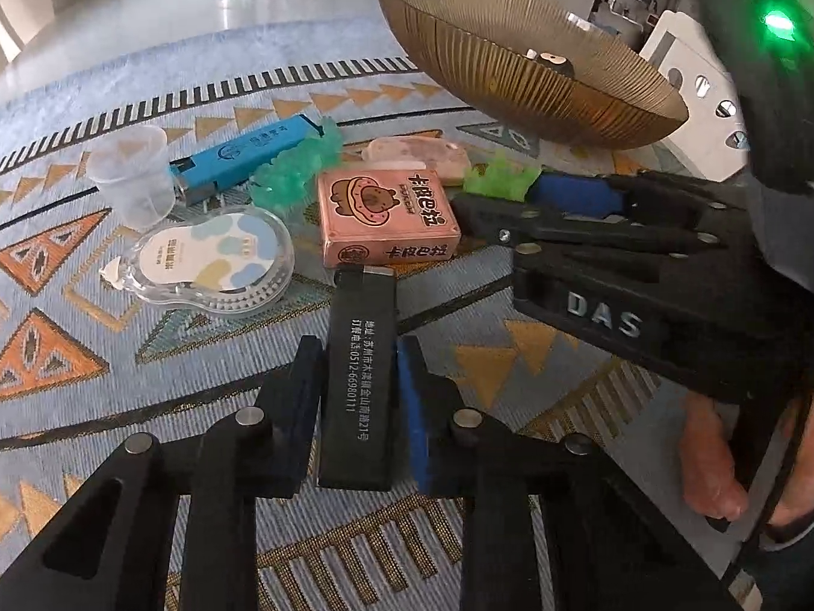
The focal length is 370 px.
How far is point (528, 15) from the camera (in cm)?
30.1
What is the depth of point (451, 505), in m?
0.10
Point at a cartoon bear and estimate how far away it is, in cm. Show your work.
Location: (380, 216)
Edges: (320, 217), (451, 208)
Size in pixels = √((451 - 320)² + (217 - 208)²) = 131 px
Actual size ≈ 5.5 cm
Depth = focal length · actual size / size in pixels = 370 · 5.5 / 131 = 15.5 cm
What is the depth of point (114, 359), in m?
0.12
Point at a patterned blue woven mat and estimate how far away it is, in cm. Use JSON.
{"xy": [60, 422], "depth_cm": 9.5}
